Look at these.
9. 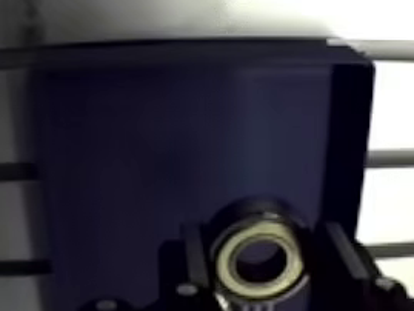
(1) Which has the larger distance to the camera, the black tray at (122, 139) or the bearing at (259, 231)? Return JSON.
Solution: {"value": "black tray"}
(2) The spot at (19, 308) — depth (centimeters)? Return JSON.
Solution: {"value_cm": 27.3}
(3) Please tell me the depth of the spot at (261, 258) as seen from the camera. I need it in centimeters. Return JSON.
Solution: {"value_cm": 18.2}
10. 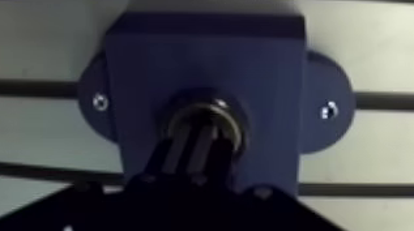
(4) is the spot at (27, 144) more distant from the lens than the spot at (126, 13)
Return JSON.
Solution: {"value": true}
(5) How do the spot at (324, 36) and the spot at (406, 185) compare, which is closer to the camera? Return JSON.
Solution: {"value": "spot at (324, 36)"}
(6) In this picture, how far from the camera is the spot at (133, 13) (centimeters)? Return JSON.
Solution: {"value_cm": 19.9}
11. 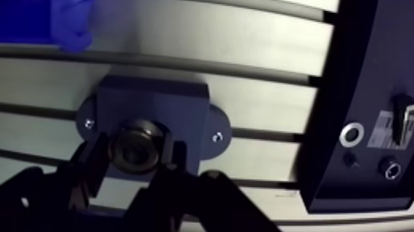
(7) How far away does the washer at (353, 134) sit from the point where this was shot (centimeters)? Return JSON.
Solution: {"value_cm": 23.7}
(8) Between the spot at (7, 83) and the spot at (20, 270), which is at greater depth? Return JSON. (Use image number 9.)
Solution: {"value": "spot at (20, 270)"}
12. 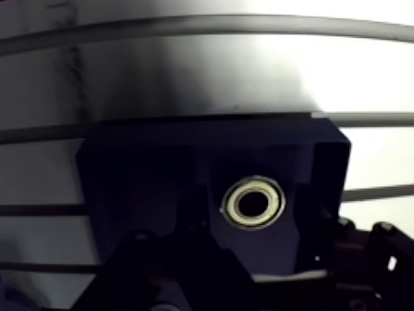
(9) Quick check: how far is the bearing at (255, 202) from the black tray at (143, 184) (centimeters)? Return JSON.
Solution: {"value_cm": 5.8}
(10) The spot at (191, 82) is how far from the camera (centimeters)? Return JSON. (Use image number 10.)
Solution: {"value_cm": 18.6}
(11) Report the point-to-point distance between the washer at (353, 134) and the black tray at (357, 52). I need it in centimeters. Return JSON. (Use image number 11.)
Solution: {"value_cm": 7.9}
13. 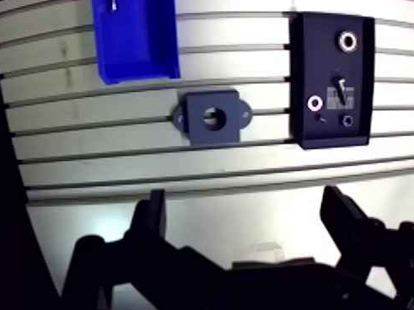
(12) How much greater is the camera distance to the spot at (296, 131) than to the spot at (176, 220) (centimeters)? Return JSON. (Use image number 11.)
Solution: {"value_cm": 12.8}
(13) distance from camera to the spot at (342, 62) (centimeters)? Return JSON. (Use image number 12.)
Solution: {"value_cm": 16.8}
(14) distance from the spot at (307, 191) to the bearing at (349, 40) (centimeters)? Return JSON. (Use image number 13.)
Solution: {"value_cm": 26.4}
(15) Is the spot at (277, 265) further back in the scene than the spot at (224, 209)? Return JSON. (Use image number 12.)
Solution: {"value": true}
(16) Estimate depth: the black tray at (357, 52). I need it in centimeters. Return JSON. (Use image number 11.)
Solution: {"value_cm": 18.8}
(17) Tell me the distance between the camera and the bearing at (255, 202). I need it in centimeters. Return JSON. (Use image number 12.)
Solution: {"value_cm": 18.1}
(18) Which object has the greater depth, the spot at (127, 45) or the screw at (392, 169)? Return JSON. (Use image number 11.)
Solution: {"value": "screw at (392, 169)"}
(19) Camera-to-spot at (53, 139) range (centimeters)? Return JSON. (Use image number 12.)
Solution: {"value_cm": 17.9}
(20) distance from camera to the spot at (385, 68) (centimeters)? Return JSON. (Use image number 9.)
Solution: {"value_cm": 24.3}
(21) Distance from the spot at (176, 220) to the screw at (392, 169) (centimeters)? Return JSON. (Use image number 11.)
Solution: {"value_cm": 23.6}
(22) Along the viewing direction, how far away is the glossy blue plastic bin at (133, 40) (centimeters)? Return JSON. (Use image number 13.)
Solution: {"value_cm": 43.5}
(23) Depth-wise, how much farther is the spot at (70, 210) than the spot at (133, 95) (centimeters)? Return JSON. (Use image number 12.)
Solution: {"value_cm": 3.4}
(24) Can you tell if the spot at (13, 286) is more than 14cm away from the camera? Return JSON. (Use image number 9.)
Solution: {"value": true}
